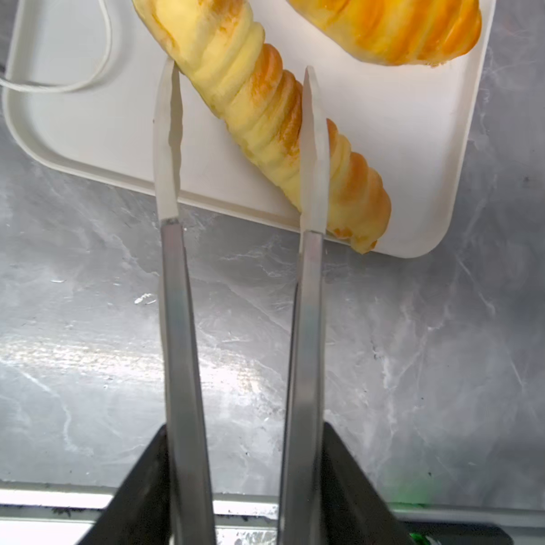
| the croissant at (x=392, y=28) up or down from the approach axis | up |
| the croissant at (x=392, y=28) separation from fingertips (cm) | 23.1 |
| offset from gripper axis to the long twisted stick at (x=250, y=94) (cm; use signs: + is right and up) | [0.5, 8.9] |
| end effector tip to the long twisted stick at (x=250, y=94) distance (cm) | 13.2 |
